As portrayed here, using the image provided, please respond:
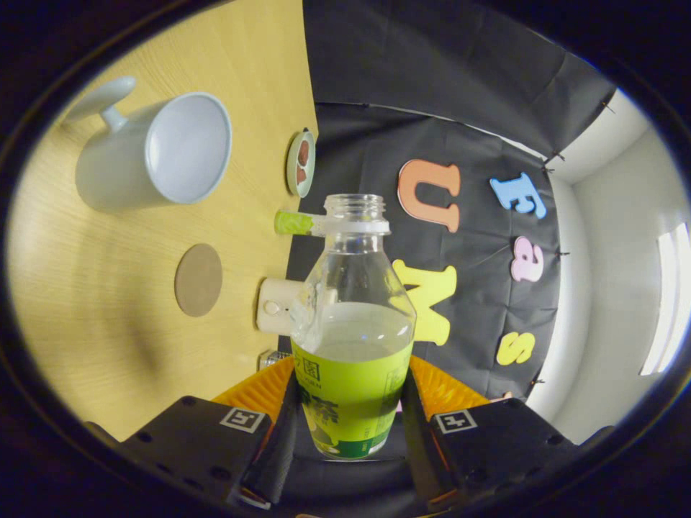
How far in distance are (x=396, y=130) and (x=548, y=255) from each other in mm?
1054

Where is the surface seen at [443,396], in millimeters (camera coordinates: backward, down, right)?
(-82, 73, 45)

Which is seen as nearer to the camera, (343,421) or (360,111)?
(343,421)

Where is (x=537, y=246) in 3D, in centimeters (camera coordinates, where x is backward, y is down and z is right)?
(-86.9, -8.1, 96.6)

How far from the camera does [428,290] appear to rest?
804 mm

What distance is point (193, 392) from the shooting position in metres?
0.255

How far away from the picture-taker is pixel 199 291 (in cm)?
31.3

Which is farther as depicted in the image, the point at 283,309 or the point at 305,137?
the point at 305,137

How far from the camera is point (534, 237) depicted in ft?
2.869

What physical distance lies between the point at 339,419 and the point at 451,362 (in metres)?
0.891

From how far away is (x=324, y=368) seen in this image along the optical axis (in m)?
0.089

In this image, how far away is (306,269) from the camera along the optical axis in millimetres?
795

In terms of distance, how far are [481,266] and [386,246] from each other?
422mm

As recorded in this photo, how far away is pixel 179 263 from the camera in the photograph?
25.7cm

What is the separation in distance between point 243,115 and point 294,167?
11.24 inches

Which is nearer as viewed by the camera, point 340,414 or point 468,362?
point 340,414

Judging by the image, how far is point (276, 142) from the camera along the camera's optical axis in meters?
0.526

